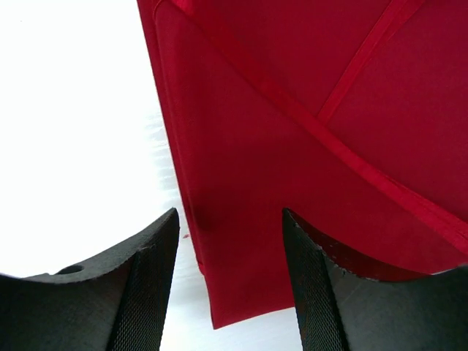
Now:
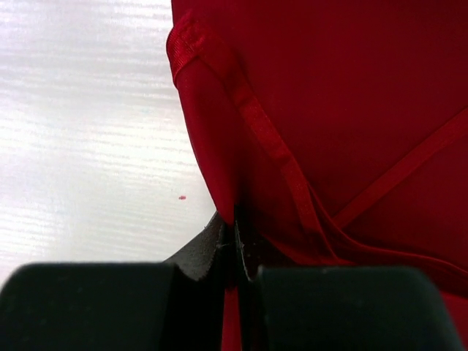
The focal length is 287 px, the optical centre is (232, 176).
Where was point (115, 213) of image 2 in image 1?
hidden
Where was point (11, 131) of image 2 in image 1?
[14, 236]
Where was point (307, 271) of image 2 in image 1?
on the gripper
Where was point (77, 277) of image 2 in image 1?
on the gripper
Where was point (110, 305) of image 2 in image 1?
on the gripper
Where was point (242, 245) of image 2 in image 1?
on the gripper
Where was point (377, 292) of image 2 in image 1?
on the gripper
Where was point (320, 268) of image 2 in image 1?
on the gripper
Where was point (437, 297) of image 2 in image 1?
on the gripper
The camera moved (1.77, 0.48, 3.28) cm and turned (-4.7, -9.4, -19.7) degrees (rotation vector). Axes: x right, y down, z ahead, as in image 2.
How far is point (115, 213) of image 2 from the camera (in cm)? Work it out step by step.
Same point in image 1: hidden, so can't triangulate
Depth by eye ≈ 15.9 cm
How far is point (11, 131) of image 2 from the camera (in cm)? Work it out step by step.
Same point in image 1: (14, 236)
Lens distortion: small
Corrected for the turn = (14, 236) rotated by (4.7, 9.4, 19.7) degrees = (78, 146)
Shift in x = 78 − 11 = 67 px
Pixels from centre = 78 − 232 = -154 px
Depth = (focal length × move right − pixels from centre × move ahead) / shift = (287 × 1.77 − (-154) × 3.28) / 67 = (507.99 − (-505.12)) / 67 = 1013.11 / 67 = 15.1 cm
